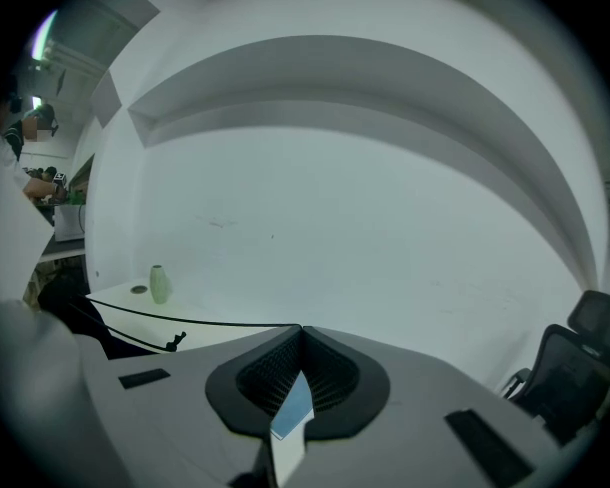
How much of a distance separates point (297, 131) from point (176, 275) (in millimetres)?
548

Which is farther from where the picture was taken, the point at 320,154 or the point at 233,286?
the point at 233,286

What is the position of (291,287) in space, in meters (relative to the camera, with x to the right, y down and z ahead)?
(-0.031, 0.100, 0.336)

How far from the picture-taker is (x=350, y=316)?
0.31 meters

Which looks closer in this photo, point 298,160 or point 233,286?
point 298,160

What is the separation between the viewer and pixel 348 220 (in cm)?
29.4

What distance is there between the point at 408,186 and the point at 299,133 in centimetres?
25.4

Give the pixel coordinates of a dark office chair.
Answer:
(578, 362)

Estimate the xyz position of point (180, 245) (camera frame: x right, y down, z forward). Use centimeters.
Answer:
(-38.2, 0.1, 39.0)

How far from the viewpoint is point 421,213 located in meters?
0.26

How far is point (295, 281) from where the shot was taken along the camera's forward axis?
0.33 m

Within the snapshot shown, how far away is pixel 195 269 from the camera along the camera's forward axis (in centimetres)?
38.7

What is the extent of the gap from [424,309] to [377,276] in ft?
0.48

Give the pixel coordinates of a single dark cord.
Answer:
(188, 320)

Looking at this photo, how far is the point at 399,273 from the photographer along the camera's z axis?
28.1cm

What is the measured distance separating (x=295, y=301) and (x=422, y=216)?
33.4 centimetres

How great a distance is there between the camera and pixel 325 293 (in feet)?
1.05

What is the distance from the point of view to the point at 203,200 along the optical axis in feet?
1.17
